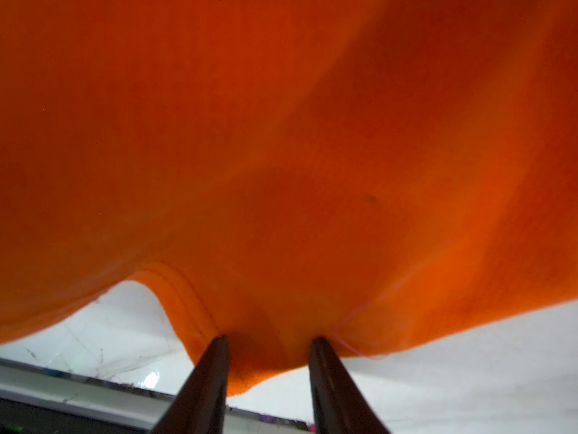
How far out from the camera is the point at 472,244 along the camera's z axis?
0.243 ft

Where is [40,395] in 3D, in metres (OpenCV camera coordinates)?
(-0.148, 0.099, 0.135)

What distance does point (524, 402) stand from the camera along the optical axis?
0.332 feet

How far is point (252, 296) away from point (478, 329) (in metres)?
0.08

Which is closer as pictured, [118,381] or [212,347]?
[212,347]

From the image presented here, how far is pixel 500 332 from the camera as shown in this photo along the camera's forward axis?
89mm

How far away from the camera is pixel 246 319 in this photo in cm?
8.9

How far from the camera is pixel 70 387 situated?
13.7cm

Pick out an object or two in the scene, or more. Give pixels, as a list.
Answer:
- unfolded orange t-shirt (270,169)

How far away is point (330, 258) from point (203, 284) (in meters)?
0.04

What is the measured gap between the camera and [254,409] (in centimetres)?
11.8

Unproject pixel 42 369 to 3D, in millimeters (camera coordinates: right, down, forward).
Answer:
(-153, 89, 141)

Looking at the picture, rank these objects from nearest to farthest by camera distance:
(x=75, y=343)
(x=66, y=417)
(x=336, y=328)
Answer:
(x=336, y=328), (x=75, y=343), (x=66, y=417)

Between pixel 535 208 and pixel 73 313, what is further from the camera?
pixel 73 313

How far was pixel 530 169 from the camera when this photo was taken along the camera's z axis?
2.55 inches

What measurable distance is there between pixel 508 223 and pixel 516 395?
7.5 centimetres

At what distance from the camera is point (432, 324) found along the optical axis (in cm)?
8.3

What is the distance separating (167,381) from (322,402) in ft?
0.26
